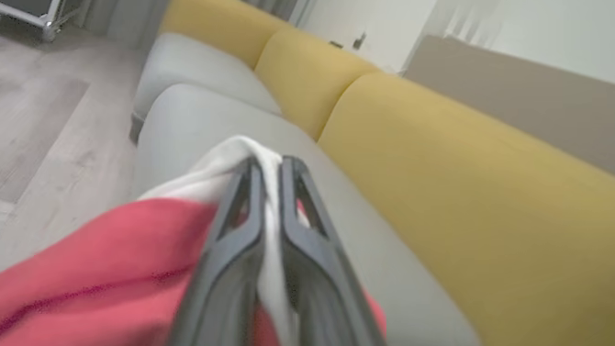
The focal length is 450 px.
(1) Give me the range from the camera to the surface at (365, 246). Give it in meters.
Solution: 0.875 m.
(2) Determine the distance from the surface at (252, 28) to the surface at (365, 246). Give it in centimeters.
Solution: 204.9 cm.
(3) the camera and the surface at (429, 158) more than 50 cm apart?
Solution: Yep.
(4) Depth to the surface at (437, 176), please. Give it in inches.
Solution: 43.7 in.
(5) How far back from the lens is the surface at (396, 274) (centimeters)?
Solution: 84.0 cm.
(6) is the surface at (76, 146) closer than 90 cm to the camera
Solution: Nope.
